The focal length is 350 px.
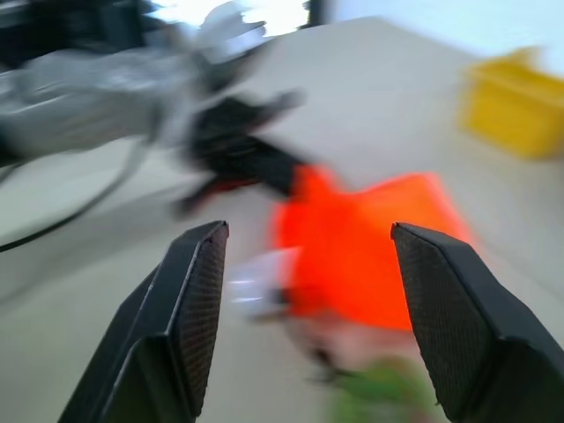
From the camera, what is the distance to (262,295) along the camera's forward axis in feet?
0.903

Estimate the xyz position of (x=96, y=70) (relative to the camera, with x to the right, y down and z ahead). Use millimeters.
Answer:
(-131, -101, 248)

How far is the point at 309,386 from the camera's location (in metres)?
0.227

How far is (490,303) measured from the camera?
62 millimetres

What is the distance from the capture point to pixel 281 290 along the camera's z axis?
10.63 inches

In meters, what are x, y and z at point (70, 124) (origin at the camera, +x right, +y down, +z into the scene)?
(-0.151, -0.063, 0.249)

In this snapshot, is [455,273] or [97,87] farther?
[97,87]

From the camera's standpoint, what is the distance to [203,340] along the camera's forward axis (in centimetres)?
7.2

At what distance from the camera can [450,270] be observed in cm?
7.0

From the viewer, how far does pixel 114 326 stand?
0.061m

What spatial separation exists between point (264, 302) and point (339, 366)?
0.072 meters

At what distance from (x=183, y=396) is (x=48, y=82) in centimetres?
25.7

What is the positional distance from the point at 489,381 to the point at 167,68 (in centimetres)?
27.3

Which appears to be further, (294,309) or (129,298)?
(294,309)

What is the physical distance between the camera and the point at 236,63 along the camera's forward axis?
0.823 ft

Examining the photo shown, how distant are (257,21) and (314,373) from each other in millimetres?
246

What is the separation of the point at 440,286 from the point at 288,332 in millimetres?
196

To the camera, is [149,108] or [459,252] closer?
[459,252]

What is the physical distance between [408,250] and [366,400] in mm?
168

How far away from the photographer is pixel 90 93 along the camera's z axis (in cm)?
24.4

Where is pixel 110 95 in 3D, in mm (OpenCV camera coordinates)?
(-121, -83, 247)
